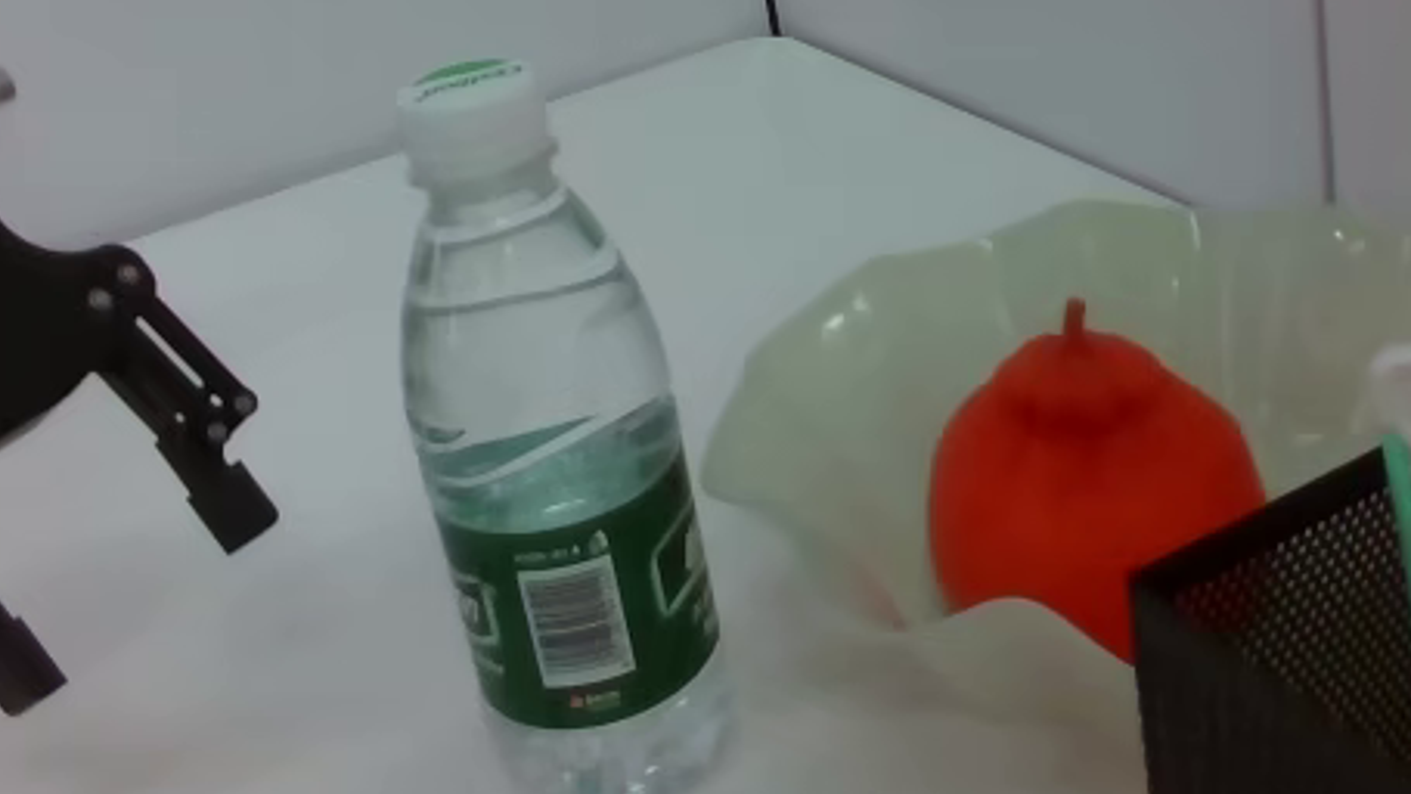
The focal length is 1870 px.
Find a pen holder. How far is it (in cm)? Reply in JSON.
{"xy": [1291, 770], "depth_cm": 28.9}
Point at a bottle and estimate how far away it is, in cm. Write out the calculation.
Position in the image: (541, 407)
Edges: (420, 461), (675, 409)
Size in the image = √((675 - 420)² + (461 - 409)²) = 260 px
Physical size ≈ 5.8 cm
Depth = focal length × physical size / size in the image = 1870 × 5.8 / 260 = 41.7 cm
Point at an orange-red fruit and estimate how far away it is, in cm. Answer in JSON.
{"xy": [1086, 463], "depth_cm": 45.3}
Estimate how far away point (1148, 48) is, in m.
0.689
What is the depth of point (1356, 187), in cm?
61.3
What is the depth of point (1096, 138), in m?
0.740
